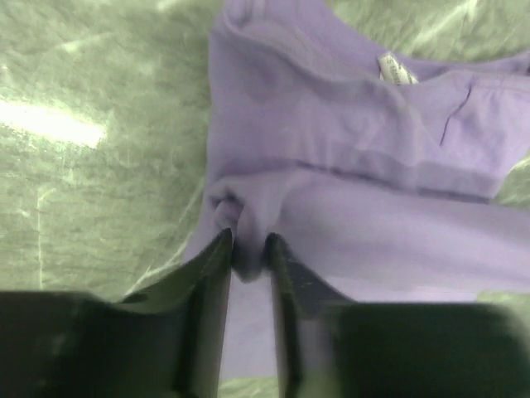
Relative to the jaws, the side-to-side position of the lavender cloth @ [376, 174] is 7.7 cm right.
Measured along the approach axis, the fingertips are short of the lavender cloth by 6.5 cm.
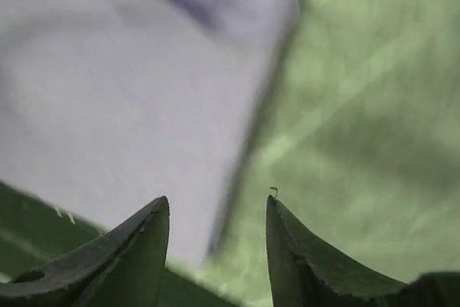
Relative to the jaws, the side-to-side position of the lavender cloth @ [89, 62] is 7.4 cm left.
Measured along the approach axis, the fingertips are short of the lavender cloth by 9.7 cm.
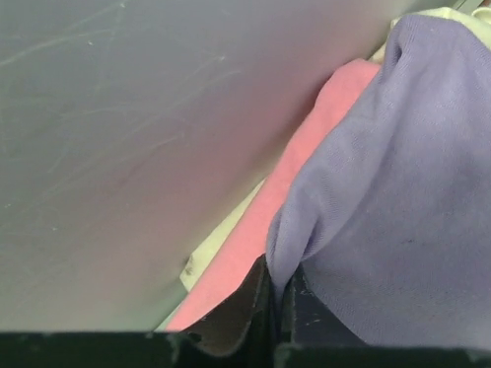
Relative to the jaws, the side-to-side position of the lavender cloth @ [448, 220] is 6.8 cm right.
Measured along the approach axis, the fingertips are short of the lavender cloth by 2.3 cm.
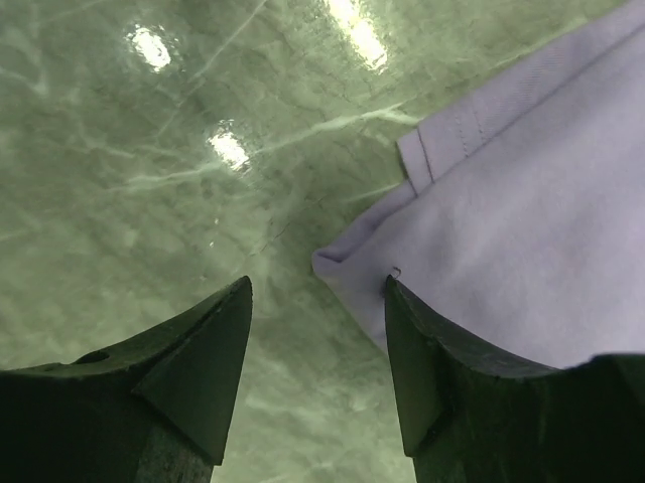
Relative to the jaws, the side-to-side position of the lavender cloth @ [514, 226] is 7.9 cm right.
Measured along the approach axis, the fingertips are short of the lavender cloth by 2.4 cm.
